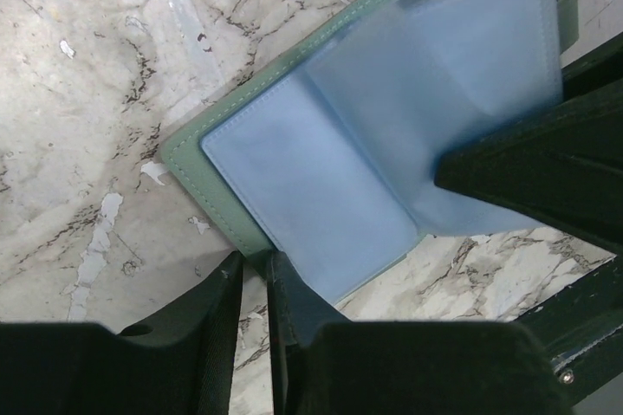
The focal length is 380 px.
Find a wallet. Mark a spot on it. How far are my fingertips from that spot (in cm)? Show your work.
Where the fingertips would meet: pixel (254, 258), depth ≈ 14.9 cm
Wallet: pixel (303, 158), depth ≈ 14.0 cm
Forward = object depth − fingertip depth = 14.0 − 14.9 = -0.9 cm
Right of the fingertips ≈ 1.9 cm
Down from the fingertips ≈ -3.8 cm
Straight-line distance = √(forward² + right² + down²) = √((-0.9)² + 1.9² + (-3.8)²) = 4.3 cm
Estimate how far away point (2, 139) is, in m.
0.112
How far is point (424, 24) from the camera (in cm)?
11.9
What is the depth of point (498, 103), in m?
0.126
